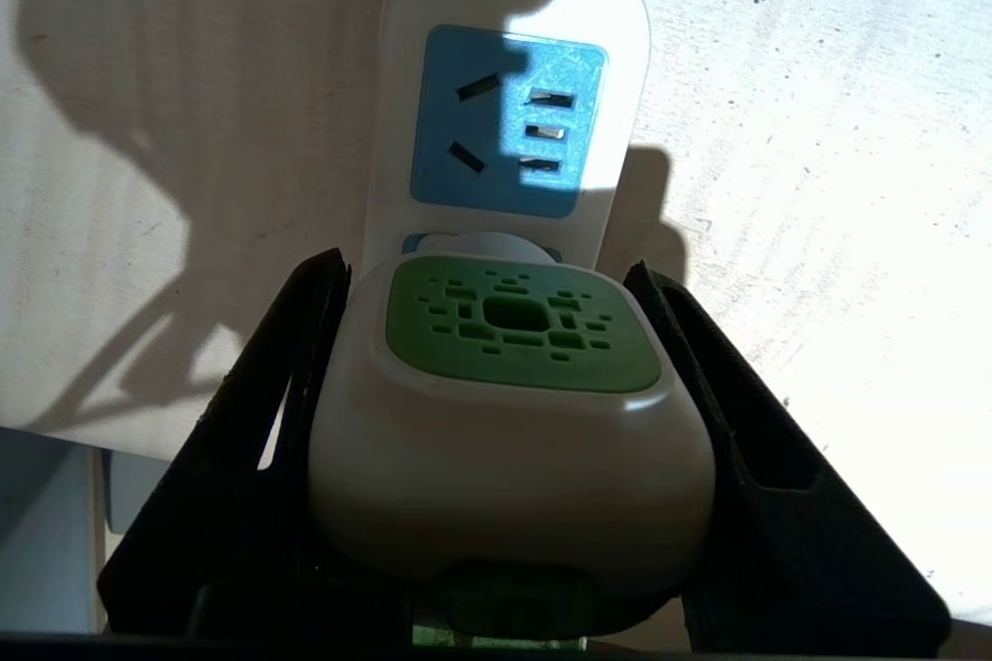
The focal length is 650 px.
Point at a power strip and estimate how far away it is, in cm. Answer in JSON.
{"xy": [515, 36], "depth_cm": 11.5}
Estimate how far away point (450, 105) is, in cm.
12.1
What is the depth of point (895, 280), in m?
0.169
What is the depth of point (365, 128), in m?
0.157
